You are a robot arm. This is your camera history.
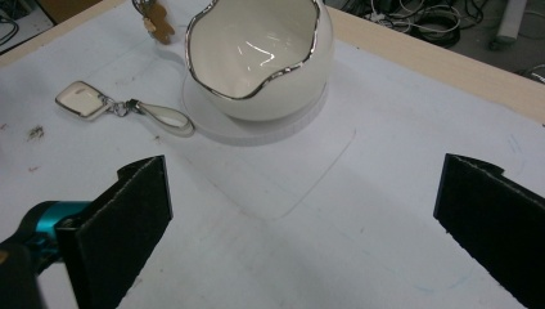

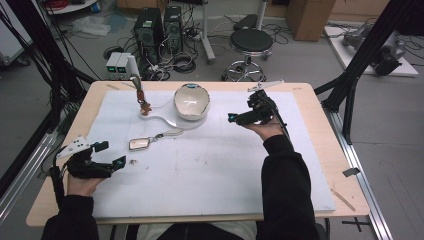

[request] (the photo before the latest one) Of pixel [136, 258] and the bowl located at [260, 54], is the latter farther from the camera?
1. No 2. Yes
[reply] 2
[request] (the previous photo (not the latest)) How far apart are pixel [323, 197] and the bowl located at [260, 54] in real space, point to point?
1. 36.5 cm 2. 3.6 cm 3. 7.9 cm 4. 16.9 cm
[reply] 4
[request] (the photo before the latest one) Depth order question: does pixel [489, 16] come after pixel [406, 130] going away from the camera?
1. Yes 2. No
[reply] 1
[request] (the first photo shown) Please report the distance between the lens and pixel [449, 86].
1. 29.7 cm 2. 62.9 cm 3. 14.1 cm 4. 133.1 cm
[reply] 1
